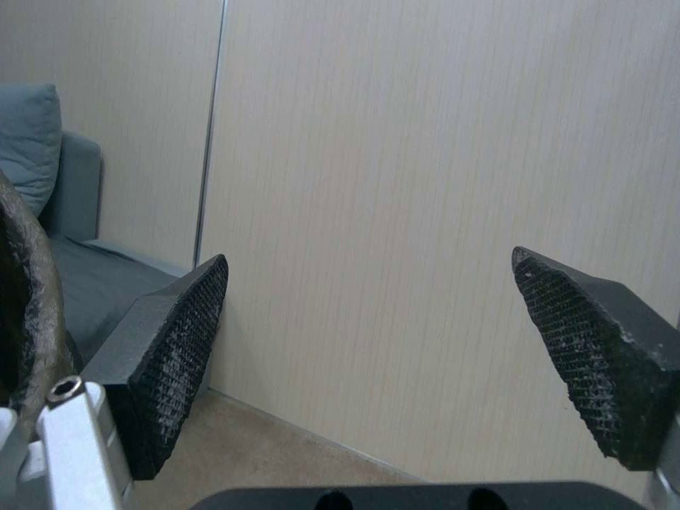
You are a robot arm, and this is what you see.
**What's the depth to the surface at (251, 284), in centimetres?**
105.9 centimetres

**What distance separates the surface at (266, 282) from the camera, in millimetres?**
1042 millimetres

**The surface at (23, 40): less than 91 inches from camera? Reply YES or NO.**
YES

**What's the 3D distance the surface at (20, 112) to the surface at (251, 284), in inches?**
31.0 inches

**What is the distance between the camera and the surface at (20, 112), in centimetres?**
102.7 centimetres

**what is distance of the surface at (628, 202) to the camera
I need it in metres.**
0.724 metres

